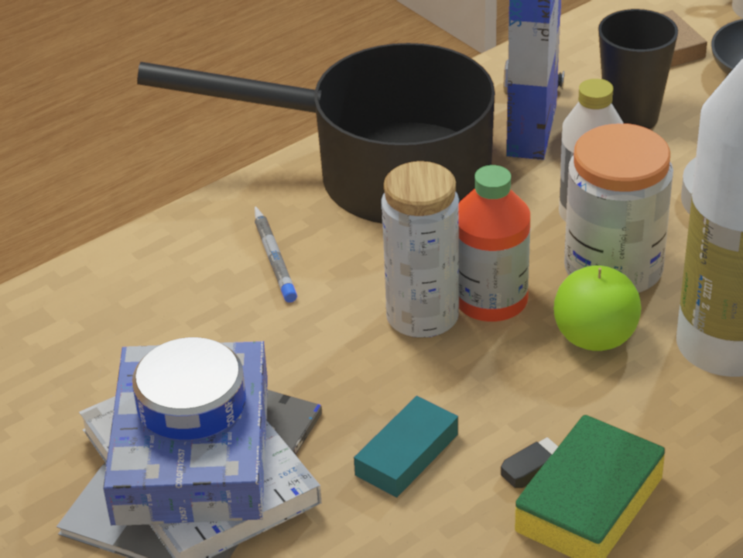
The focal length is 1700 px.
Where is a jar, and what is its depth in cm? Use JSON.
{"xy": [619, 202], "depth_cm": 143.0}
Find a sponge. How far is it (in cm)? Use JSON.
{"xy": [589, 489], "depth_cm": 128.6}
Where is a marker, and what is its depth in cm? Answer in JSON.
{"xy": [275, 257], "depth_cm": 154.4}
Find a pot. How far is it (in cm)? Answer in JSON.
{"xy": [376, 110], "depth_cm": 169.7}
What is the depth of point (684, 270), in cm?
140.5
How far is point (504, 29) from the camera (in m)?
3.566
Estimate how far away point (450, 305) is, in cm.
145.5
